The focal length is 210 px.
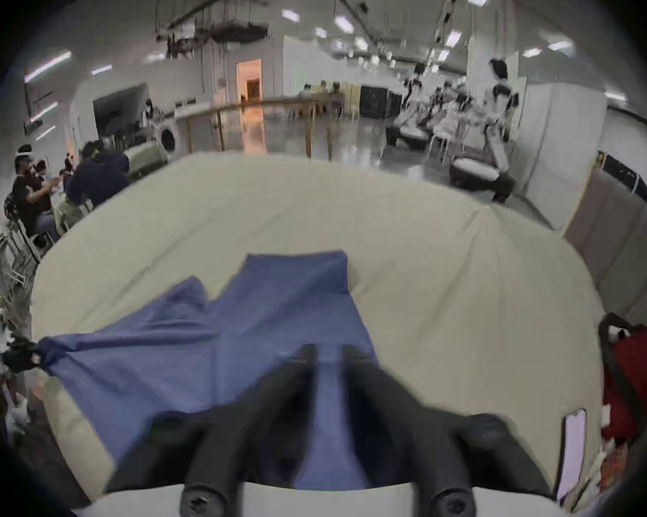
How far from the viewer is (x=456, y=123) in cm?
273.6

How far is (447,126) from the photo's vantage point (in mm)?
3121

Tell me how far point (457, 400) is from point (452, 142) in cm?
306.0

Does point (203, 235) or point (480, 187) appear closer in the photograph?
point (203, 235)

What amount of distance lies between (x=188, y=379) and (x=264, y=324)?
0.12 m

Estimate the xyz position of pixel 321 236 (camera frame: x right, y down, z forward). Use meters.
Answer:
(-0.004, -0.043, 0.401)

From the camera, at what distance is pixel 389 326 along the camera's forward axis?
258mm

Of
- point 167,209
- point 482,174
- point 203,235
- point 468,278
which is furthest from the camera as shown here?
point 482,174

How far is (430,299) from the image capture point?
0.29m

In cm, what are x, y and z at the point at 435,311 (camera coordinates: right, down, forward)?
(16.4, 7.8, 27.2)

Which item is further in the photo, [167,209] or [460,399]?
[167,209]

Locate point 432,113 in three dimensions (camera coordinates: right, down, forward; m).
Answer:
(2.196, -2.974, 3.195)

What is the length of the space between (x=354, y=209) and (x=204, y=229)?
35.3 centimetres

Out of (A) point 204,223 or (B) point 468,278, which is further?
(A) point 204,223

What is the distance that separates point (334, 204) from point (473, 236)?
35.5cm

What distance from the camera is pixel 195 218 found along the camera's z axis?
1.496 ft

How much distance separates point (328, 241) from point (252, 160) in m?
0.66

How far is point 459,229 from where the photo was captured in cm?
44.3

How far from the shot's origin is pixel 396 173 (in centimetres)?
207.0

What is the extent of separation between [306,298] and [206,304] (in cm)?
14.6

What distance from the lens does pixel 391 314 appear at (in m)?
0.27

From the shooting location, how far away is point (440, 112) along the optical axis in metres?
3.09

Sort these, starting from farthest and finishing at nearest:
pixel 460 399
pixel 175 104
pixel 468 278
pixel 175 104, pixel 468 278, pixel 460 399
